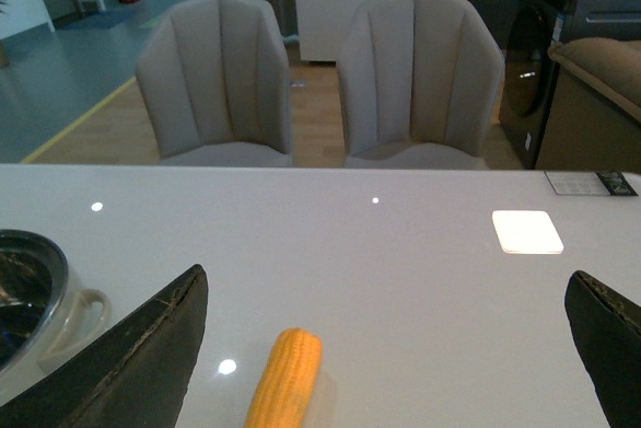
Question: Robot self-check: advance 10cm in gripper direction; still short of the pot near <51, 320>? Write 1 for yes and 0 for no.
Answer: 1

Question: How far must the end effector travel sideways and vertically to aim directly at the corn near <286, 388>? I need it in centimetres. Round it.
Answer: Left by 7cm / down by 28cm

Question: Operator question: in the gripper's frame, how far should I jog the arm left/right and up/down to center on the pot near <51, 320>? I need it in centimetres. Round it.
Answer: Left by 25cm / down by 20cm

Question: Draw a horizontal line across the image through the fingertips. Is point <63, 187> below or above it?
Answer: Above

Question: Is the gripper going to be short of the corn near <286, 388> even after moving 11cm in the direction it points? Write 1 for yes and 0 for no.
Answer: 1

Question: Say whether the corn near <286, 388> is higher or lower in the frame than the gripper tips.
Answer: Lower

